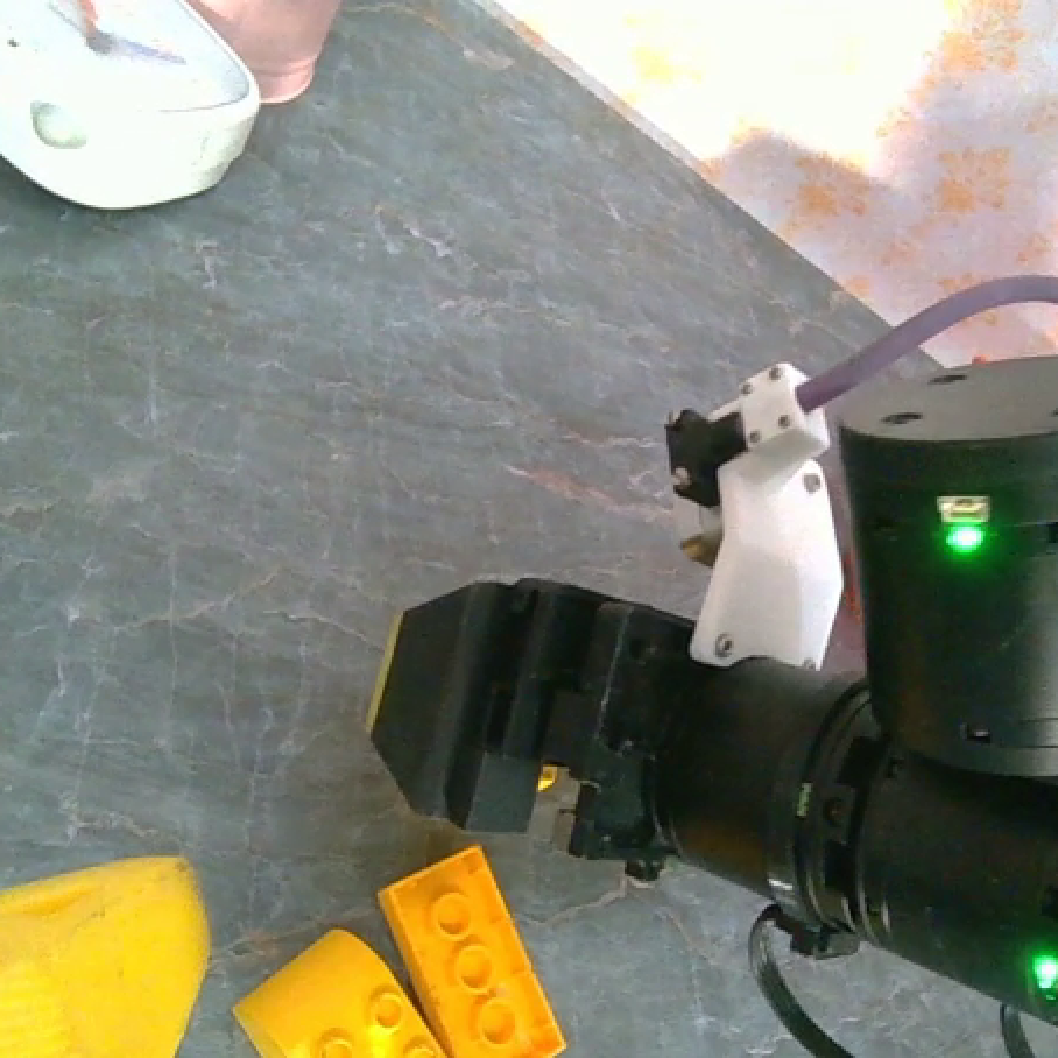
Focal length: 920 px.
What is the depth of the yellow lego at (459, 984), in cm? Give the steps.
Physical span ≈ 3.4 cm
Edges: (420, 1001), (525, 956)
Span in pixels = √((525 − 420)² + (1001 − 956)²) = 114 px
Depth = focal length × physical span ÷ span in pixels = 920 × 3.4 ÷ 114 = 27.4 cm
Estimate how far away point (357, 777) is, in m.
0.281
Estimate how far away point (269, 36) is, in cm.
36.3
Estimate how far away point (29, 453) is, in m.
0.267
